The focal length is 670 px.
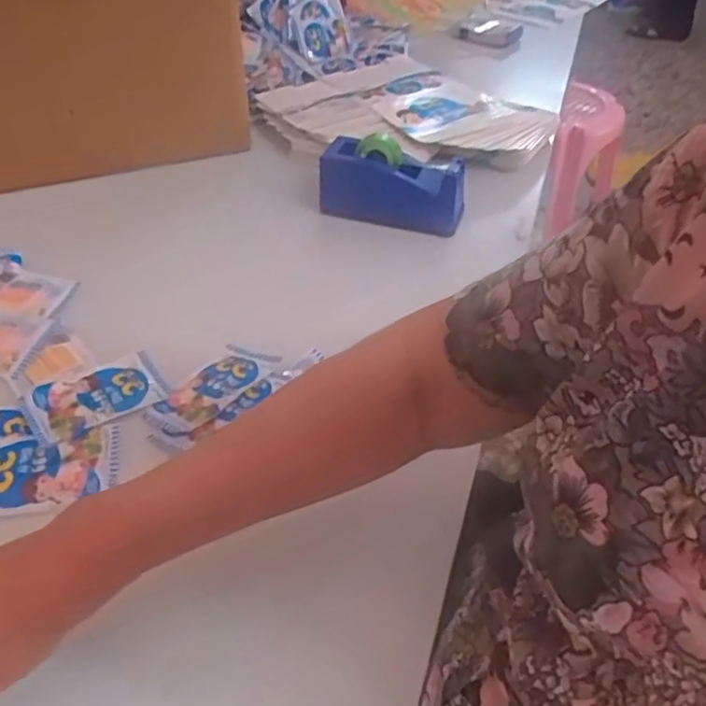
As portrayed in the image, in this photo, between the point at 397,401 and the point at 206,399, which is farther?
the point at 206,399

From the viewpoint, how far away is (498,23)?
1161 millimetres

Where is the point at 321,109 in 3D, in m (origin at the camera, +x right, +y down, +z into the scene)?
(-0.039, -0.301, 0.827)

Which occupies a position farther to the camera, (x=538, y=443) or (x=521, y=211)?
(x=521, y=211)

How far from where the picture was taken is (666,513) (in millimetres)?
238

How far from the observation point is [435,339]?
360mm

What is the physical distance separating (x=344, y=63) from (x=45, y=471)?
0.81m

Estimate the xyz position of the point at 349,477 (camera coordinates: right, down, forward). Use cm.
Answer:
(-0.2, 7.1, 37.9)

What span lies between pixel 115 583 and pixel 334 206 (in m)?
0.47

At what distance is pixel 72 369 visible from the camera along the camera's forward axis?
536 millimetres

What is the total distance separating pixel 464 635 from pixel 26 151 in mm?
736

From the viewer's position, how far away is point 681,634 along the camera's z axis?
0.22m

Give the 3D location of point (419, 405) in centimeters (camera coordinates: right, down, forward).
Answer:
(3.6, 2.9, 36.3)

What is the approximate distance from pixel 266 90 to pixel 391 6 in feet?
1.57

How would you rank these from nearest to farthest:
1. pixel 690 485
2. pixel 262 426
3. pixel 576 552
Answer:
pixel 690 485, pixel 576 552, pixel 262 426

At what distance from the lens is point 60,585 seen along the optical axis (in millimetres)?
320

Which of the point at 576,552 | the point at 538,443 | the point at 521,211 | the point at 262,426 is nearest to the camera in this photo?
the point at 576,552

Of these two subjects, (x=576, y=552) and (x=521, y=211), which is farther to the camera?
(x=521, y=211)

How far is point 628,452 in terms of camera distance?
0.25m

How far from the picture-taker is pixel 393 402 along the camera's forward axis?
363 mm

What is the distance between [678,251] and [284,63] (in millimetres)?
815

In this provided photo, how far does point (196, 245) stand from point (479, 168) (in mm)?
339

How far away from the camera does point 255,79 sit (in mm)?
908
